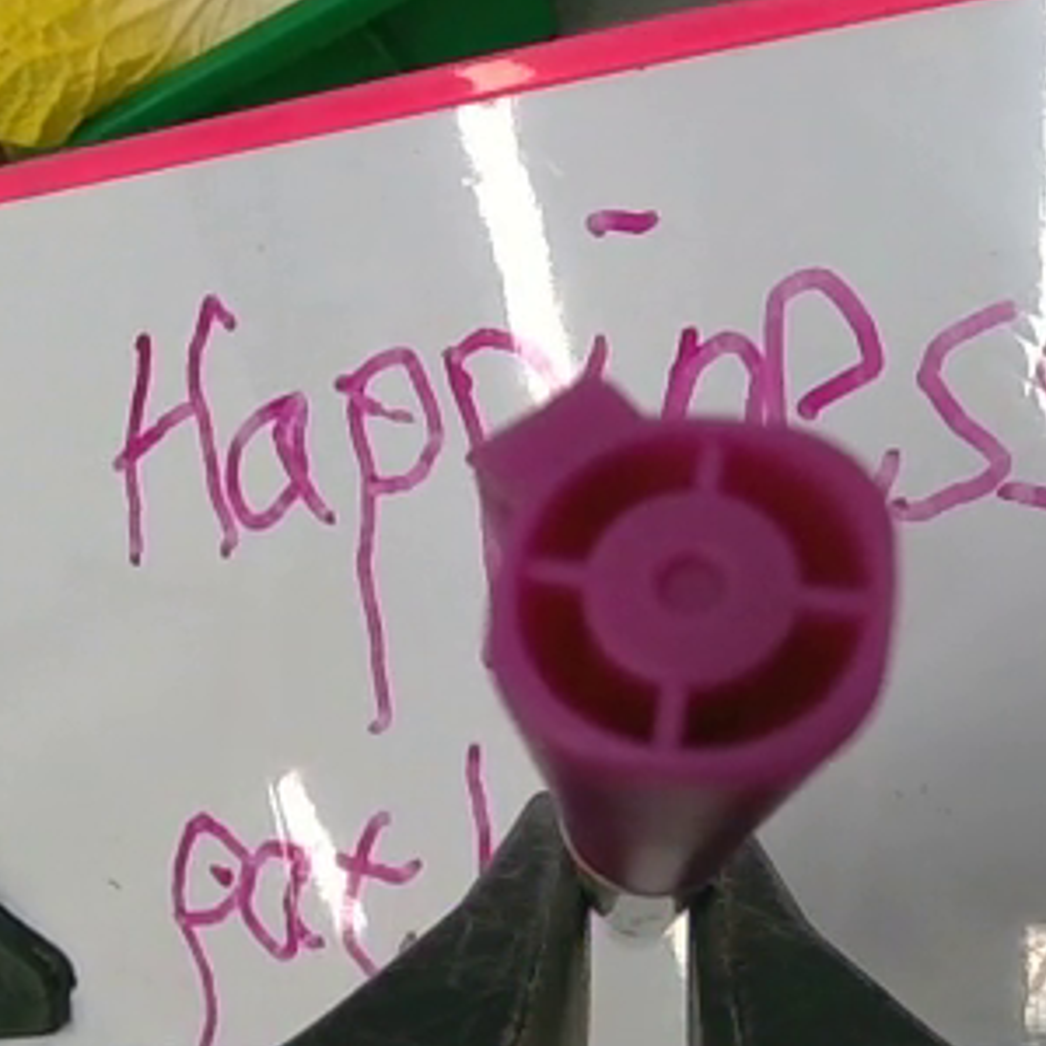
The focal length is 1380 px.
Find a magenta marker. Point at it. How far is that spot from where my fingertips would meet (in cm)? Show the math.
Where the fingertips would meet: at (640, 843), depth ≈ 14.9 cm
Magenta marker: at (687, 627), depth ≈ 5.2 cm
Forward = object depth − fingertip depth = 5.2 − 14.9 = -9.7 cm
Right of the fingertips ≈ 0.4 cm
Down from the fingertips ≈ -2.0 cm
Distance = √(forward² + right² + down²) = √((-9.7)² + 0.4² + (-2.0)²) = 9.9 cm
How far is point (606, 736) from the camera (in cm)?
5.3
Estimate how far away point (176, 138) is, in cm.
21.2
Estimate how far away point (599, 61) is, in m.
0.18
